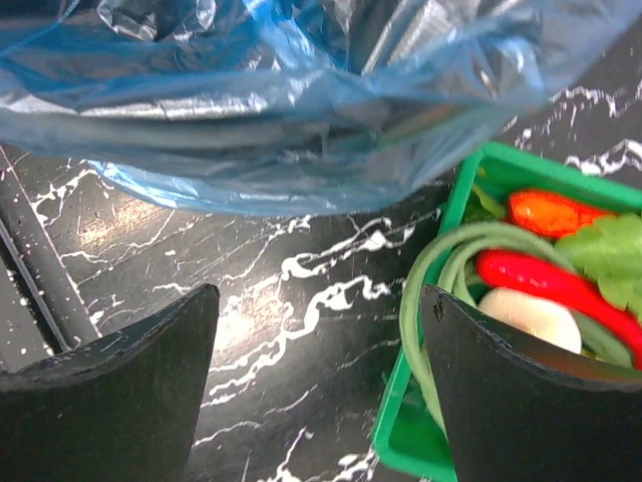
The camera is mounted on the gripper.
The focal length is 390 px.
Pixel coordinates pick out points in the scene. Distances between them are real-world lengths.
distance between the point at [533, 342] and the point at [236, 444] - 32 cm
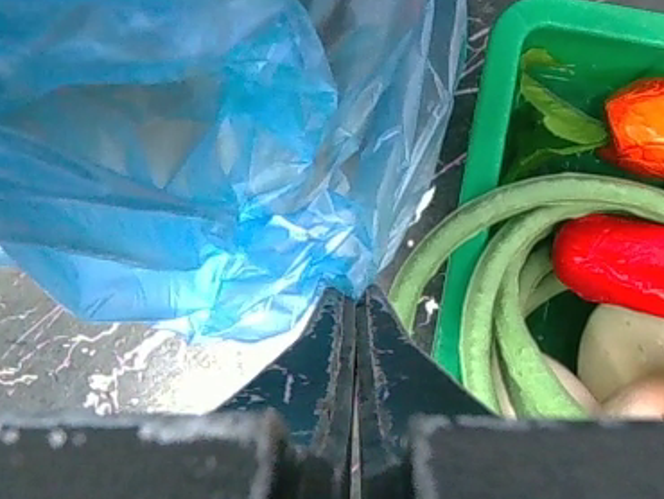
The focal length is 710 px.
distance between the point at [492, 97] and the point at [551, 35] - 3 cm
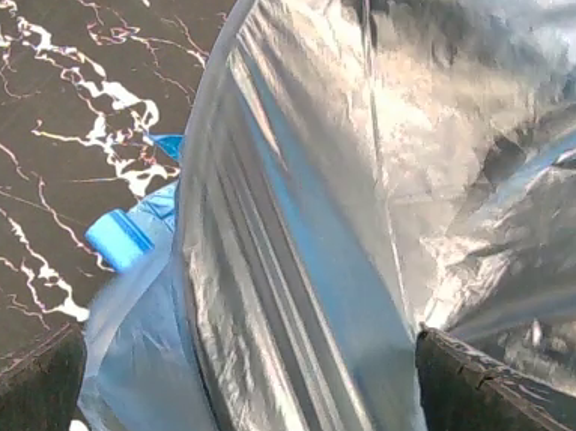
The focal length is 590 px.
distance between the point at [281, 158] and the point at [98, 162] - 31 cm
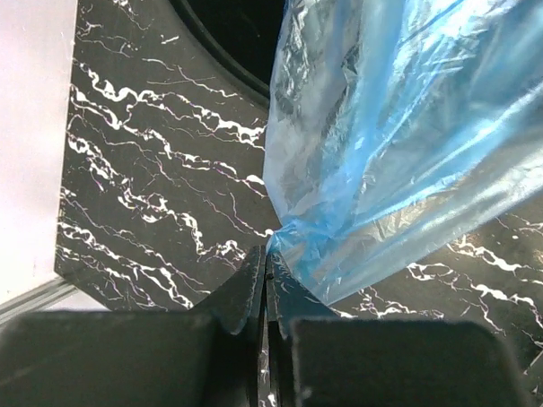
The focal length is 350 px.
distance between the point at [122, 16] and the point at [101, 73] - 9 cm
